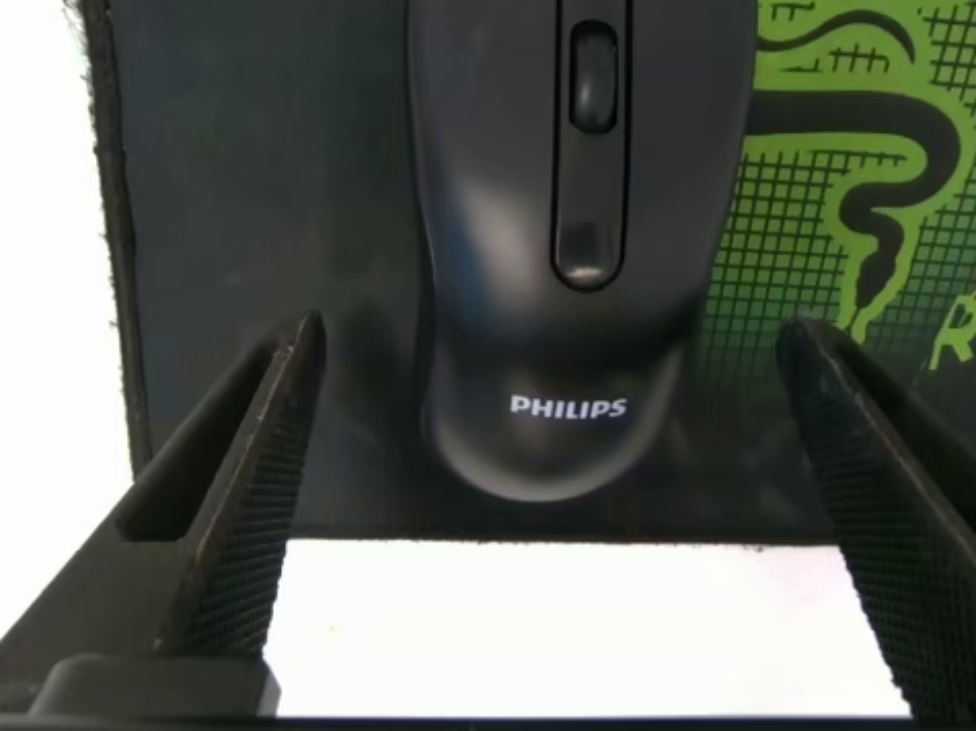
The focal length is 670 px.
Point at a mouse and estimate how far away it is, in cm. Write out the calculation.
Pixel: (576, 218)
Edge pixels: (424, 247), (718, 247)
Span in pixels = 718 - 424 = 294 px
Physical span ~ 4.7 cm
Depth = focal length * physical span / span in pixels = 670 * 4.7 / 294 = 10.7 cm
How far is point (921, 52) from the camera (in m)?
0.132
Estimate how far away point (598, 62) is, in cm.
9.2
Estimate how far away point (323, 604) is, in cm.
16.8
